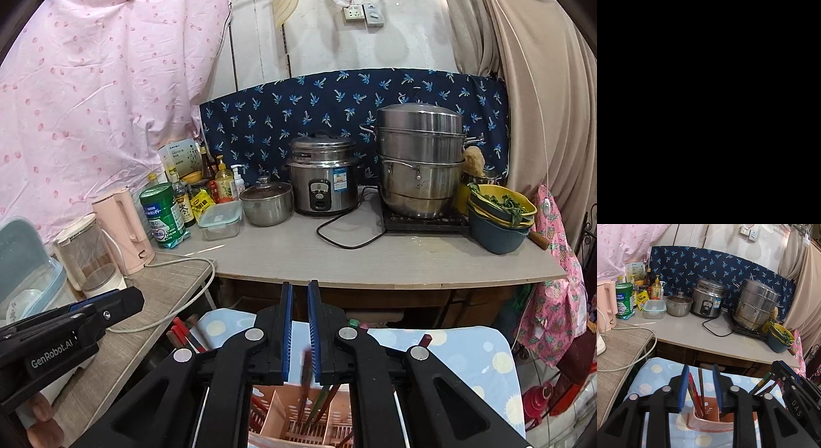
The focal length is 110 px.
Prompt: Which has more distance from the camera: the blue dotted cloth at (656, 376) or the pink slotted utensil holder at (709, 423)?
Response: the blue dotted cloth

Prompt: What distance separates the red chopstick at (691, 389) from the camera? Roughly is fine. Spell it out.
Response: eighteen centimetres

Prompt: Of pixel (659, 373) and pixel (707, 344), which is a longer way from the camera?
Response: pixel (707, 344)

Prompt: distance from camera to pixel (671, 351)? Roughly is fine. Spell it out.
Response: seventy-one centimetres

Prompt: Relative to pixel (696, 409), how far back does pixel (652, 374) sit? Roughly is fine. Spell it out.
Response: seventeen centimetres

